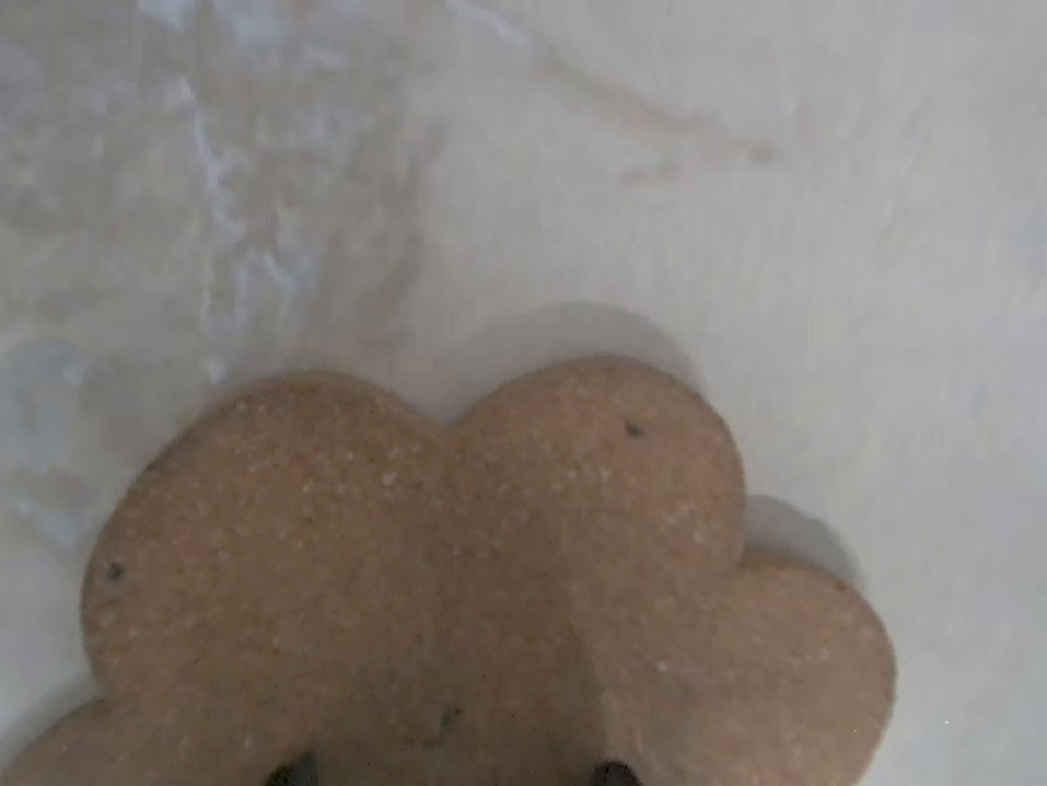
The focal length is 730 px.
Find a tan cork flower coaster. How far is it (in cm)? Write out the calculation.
Location: (481, 604)
Opposite edges: (72, 713), (888, 713)
Apparent size = 888 - 72 = 816 px
Physical size ~ 10.7 cm
Distance from the camera = focal length * physical size / apparent size = 730 * 10.7 / 816 = 9.6 cm
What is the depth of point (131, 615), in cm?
9.0
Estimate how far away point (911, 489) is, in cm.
10.2
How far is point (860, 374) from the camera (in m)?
0.098
